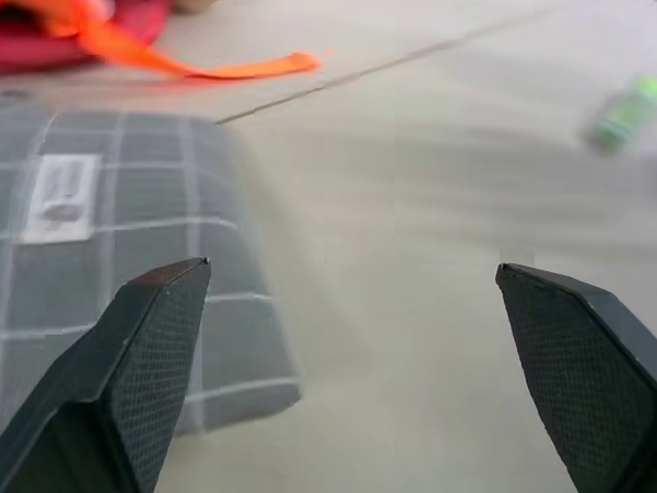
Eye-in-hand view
The depth gap between the surface at (288, 374) and the farther surface at (152, 75) is 169 millimetres.
The real-world distance between the surface at (288, 374) and the surface at (236, 244) is approximately 67 millimetres.
The estimated distance from the surface at (152, 75) to the surface at (152, 466) is 332 millimetres.
The camera sees the surface at (264, 307) at a depth of 182 millimetres.
The z-distance from the camera to the surface at (236, 244) is 199 millimetres.
The camera sees the surface at (152, 466) at a depth of 69 millimetres.
